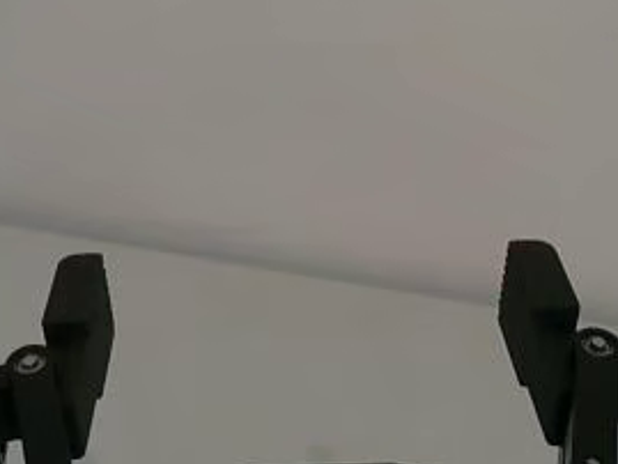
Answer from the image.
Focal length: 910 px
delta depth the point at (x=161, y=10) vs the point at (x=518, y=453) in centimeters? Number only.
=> 5.0
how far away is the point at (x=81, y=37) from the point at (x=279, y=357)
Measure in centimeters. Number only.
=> 15.9
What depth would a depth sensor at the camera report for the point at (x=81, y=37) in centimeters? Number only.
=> 37.7
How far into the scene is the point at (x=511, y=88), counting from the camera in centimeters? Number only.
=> 35.4
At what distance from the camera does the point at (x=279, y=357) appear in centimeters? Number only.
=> 34.2
